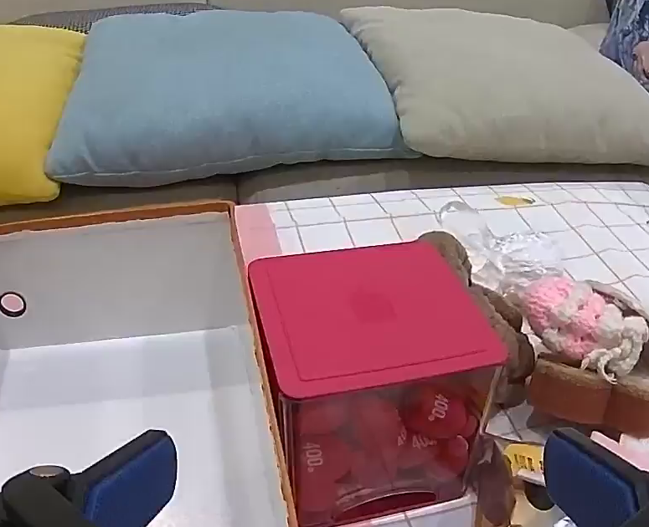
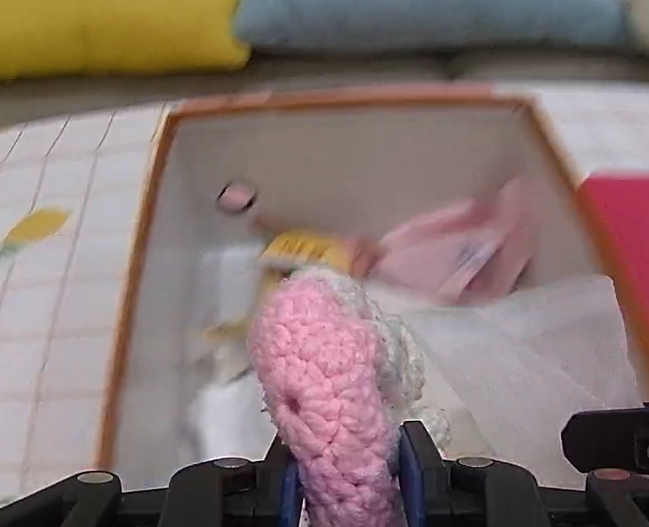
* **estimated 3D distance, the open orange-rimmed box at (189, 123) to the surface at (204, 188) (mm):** 50
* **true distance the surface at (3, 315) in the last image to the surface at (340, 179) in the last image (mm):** 251
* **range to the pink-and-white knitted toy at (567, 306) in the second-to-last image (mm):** 385
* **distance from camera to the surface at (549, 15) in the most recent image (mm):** 584
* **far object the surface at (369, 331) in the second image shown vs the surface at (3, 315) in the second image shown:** surface at (3, 315) in the second image shown
